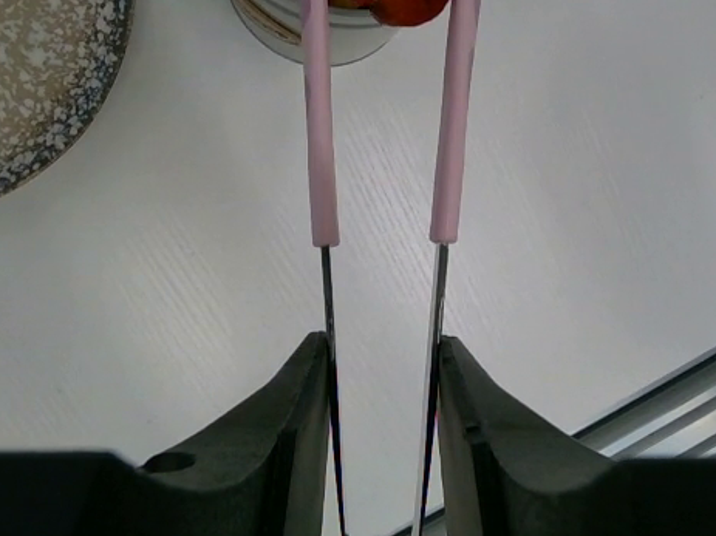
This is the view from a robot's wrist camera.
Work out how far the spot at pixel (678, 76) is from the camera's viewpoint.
Looks like 14.5 inches.
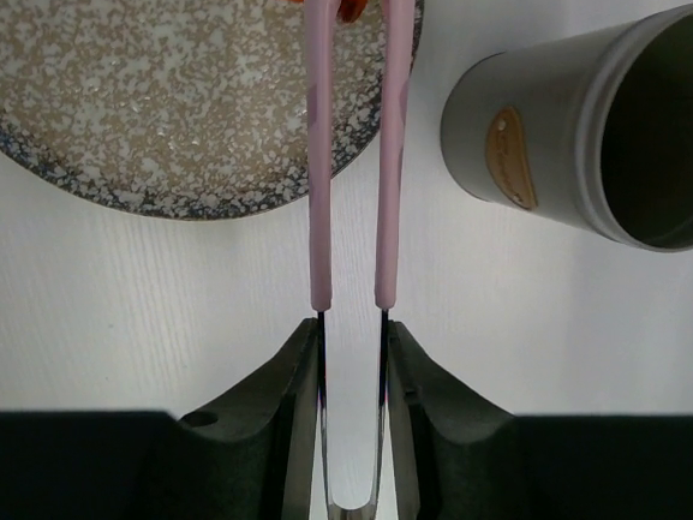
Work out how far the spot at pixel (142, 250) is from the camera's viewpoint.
Looks like 12.0 inches.
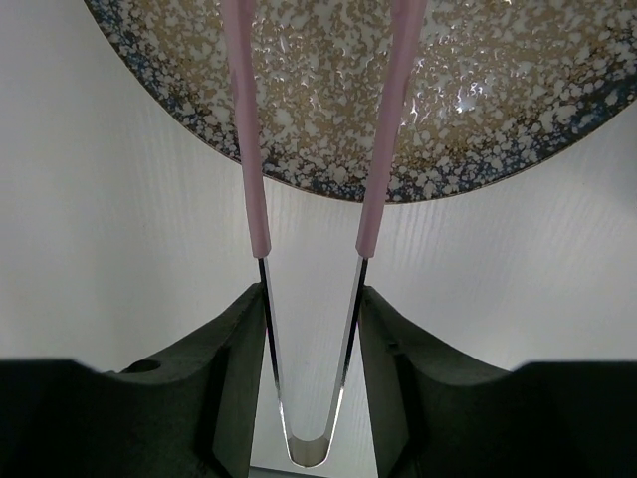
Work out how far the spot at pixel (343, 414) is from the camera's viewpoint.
Looks like 12.9 inches.
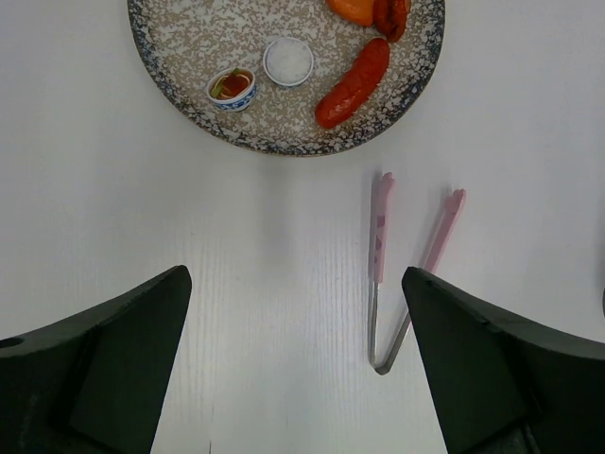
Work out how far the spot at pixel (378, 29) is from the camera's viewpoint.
Looks like 12.9 inches.
